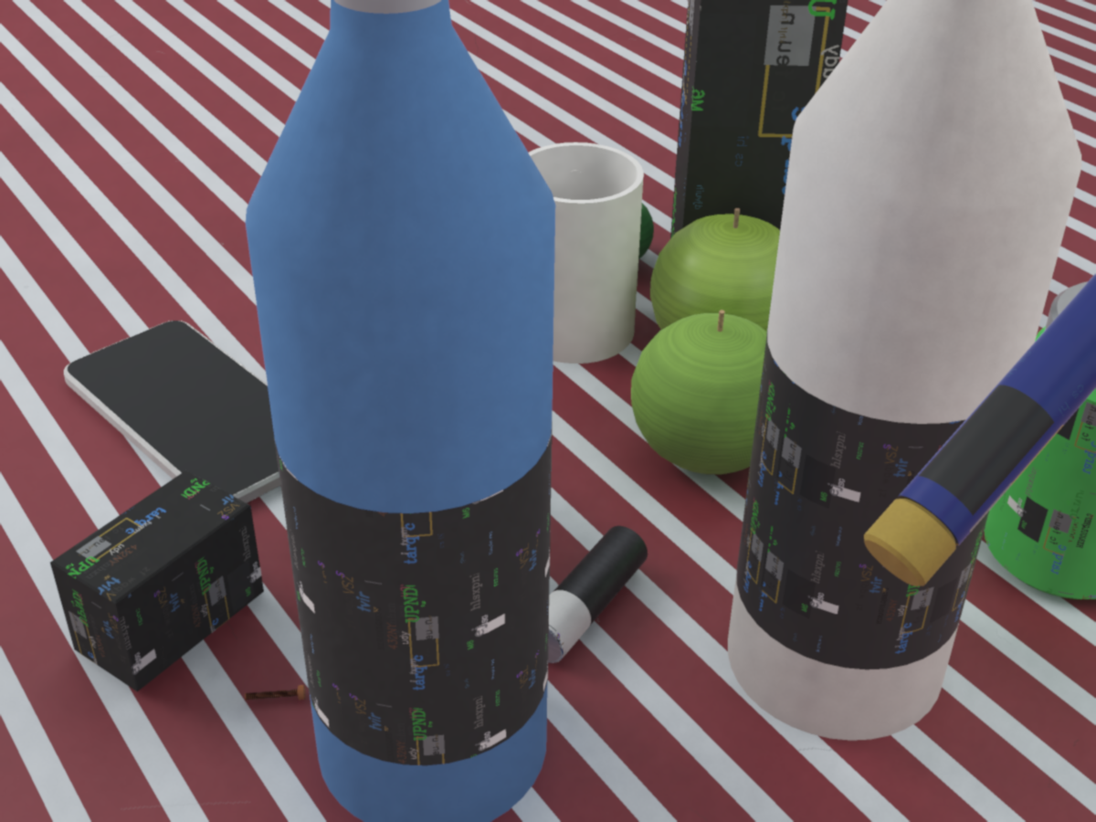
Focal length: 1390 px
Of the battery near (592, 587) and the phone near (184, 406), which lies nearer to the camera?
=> Pretty sure it's the battery.
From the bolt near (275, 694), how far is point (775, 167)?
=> Close to 37.8 cm.
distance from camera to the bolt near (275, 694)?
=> The camera is 54.9 cm from the bolt near (275, 694).
